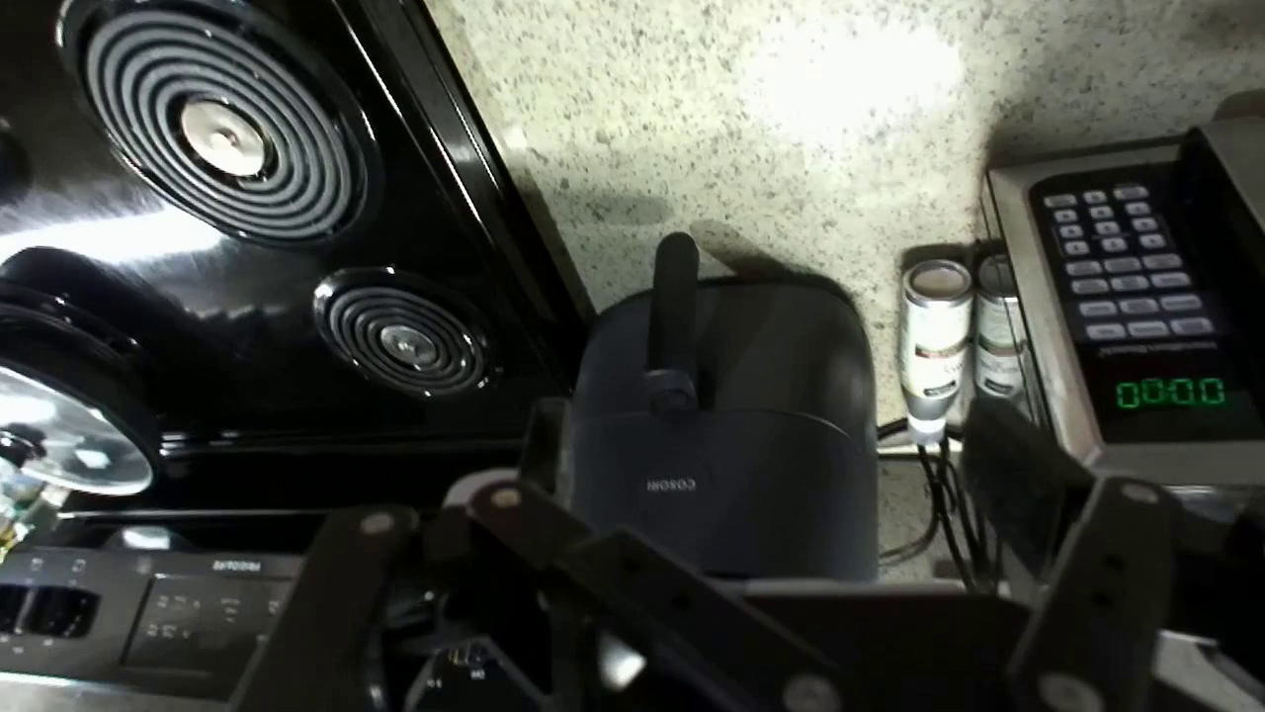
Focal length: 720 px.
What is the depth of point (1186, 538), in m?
0.110
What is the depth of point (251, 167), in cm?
54.9
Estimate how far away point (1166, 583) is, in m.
0.090
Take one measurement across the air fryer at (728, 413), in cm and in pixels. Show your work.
Real size ≈ 23.7 cm
Endpoints: (581, 368), (877, 460)
Apparent size = √((877 - 581)² + (460 - 368)²) = 310 px
